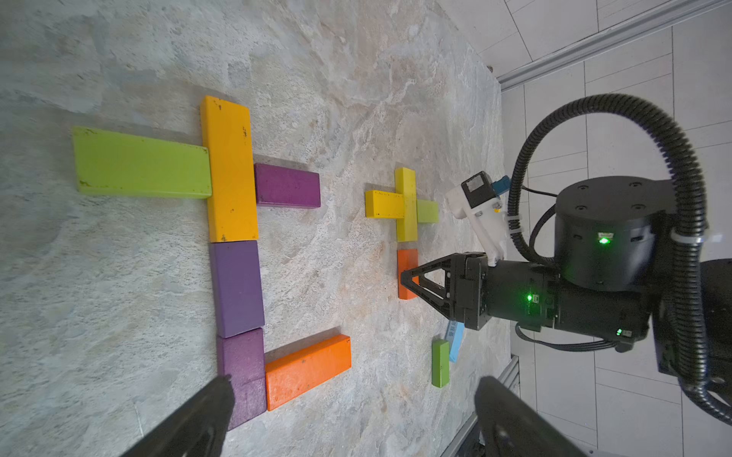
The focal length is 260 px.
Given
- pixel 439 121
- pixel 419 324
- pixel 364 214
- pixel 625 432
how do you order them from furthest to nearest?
1. pixel 625 432
2. pixel 439 121
3. pixel 419 324
4. pixel 364 214

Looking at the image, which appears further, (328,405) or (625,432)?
(625,432)

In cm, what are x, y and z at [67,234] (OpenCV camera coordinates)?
(-14.6, -0.3, 12.9)

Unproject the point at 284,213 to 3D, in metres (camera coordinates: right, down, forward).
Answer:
(-0.060, -0.021, 0.216)

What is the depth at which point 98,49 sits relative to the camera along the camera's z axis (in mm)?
139

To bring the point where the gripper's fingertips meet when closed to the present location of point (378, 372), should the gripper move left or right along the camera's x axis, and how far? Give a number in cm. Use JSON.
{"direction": "right", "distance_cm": 2.6}

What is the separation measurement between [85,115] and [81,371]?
0.125 m

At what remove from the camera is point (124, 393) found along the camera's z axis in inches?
5.60

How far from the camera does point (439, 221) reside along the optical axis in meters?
0.413

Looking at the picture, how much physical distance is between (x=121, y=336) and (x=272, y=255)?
0.322 feet

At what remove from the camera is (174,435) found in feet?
0.214

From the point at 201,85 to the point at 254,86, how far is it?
3.9cm

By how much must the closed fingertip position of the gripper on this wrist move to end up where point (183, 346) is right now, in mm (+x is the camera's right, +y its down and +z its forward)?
(-110, 13, 68)

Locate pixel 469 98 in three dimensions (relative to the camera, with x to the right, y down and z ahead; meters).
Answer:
(0.238, -0.276, 0.530)

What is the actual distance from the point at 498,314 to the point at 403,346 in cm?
12.2

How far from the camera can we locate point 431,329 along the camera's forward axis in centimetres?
38.6

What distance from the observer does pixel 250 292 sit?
0.180m

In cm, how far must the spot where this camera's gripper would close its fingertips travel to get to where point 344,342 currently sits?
15.2

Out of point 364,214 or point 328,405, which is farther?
point 364,214

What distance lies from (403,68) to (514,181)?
0.218 meters

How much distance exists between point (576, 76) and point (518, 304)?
69.4 centimetres

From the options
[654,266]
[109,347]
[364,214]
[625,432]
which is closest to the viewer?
[109,347]

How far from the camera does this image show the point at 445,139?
1.448ft

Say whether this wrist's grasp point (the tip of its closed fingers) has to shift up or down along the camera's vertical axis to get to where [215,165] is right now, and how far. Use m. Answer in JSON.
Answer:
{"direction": "up", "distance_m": 0.096}

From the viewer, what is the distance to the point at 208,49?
178mm

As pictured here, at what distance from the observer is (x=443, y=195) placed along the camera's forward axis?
1.402 feet
